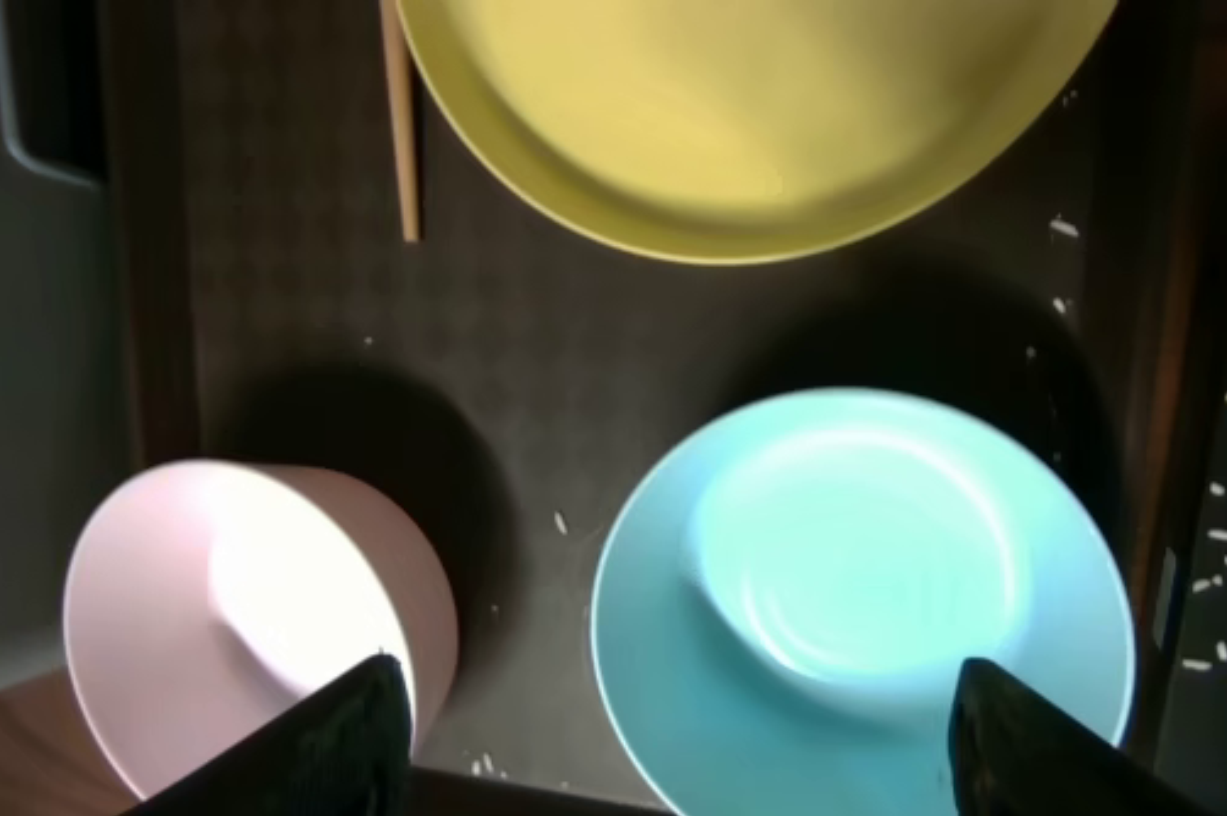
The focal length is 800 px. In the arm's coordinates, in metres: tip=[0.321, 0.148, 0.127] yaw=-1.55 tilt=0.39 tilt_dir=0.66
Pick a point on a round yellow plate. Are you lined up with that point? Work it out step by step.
Round yellow plate: at (717, 130)
Spot straight below the gripper: (783, 508)
Error right in the image ~ -0.020 m
Error up in the image ~ 0.101 m
Image right, in the arm's axes = (cos(yaw), sin(yaw)) = (cos(-1.55), sin(-1.55)) = (0.021, -1.000)
Image up, in the arm's axes = (-sin(yaw), cos(yaw)) = (1.000, 0.021)
Move = error right * image right + error up * image up = -0.020 * (0.021, -1.000) + 0.101 * (1.000, 0.021) = (0.101, 0.022) m
Target = tip + move = (0.321, 0.148) + (0.101, 0.022) = (0.422, 0.170) m
Length of the move = sqrt(0.101**2 + 0.022**2) = 0.103 m
Lined up (within 0.02 m)? 0.103 >= 0.02, so no
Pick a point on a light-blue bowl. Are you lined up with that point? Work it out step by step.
Light-blue bowl: at (778, 682)
Spot straight below the gripper: (783, 508)
Error right in the image ~ -0.001 m
Error up in the image ~ -0.052 m
Image right, in the arm's axes = (cos(yaw), sin(yaw)) = (cos(-1.55), sin(-1.55)) = (0.021, -1.000)
Image up, in the arm's axes = (-sin(yaw), cos(yaw)) = (1.000, 0.021)
Move = error right * image right + error up * image up = -0.001 * (0.021, -1.000) + (-0.052) * (1.000, 0.021) = (-0.052, 0.000) m
Target = tip + move = (0.321, 0.148) + (-0.052, 0.000) = (0.269, 0.148) m
Length of the move = sqrt((-0.052)**2 + 0.000**2) = 0.052 m
Lined up (within 0.02 m)? 0.052 >= 0.02, so no
